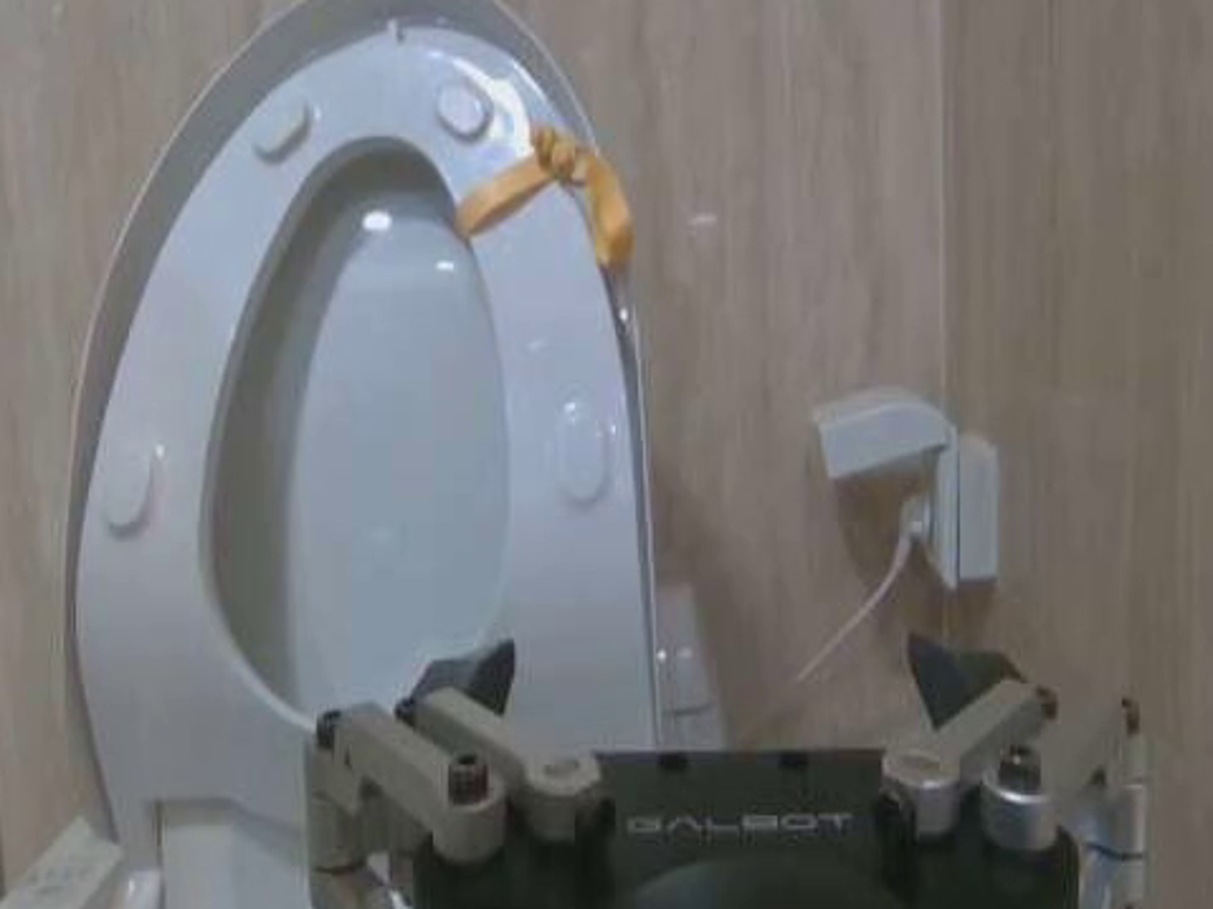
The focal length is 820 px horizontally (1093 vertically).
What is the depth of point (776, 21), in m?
0.80
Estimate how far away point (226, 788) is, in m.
0.53
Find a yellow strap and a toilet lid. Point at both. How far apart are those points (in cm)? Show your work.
Yellow strap: pixel (565, 160), depth ~ 52.9 cm
Toilet lid: pixel (358, 424), depth ~ 58.2 cm
Offset across the image ~ 20.2 cm
Depth offset = 58.2 - 52.9 = 5.3 cm
Total distance = sqrt(offset across the image**2 + depth offset**2) = sqrt(20.2**2 + 5.3**2) = 20.9 cm
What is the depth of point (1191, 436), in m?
0.41
